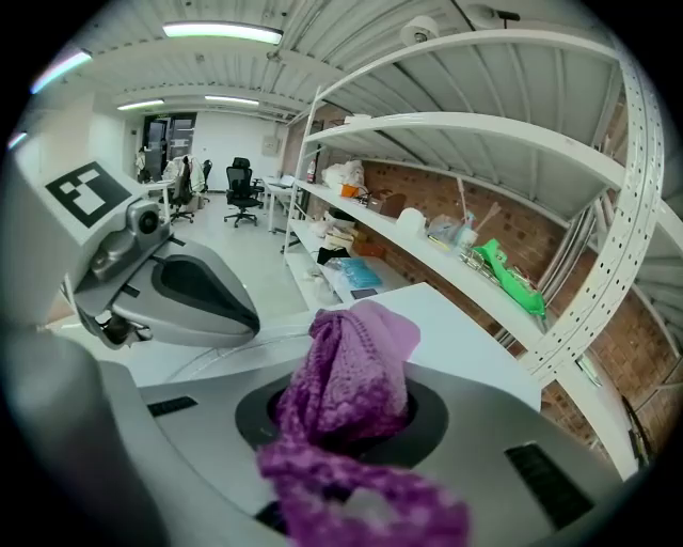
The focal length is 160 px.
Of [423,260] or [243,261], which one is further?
[243,261]

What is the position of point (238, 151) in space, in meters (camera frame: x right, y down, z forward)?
(-3.246, -3.772, 3.636)

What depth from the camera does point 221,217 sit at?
2.730 meters

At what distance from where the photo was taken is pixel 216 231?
224.2 cm

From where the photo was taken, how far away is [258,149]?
390.8 centimetres

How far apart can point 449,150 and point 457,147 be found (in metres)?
0.057

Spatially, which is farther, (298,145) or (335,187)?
(298,145)

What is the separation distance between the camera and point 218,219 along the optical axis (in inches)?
103.42

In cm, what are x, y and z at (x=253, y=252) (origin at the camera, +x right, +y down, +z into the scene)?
(-124.9, -30.7, 200.5)

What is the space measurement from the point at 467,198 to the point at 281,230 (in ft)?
8.470

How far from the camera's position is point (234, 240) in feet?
7.021

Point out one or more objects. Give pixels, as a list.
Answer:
- cloth (352, 375)

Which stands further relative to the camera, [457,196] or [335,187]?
[335,187]

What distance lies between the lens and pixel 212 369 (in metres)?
0.094

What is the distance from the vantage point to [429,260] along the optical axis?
1.470ft

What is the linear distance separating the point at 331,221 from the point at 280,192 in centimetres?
144.3

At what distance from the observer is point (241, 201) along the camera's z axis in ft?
8.180

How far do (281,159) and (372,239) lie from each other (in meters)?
4.881
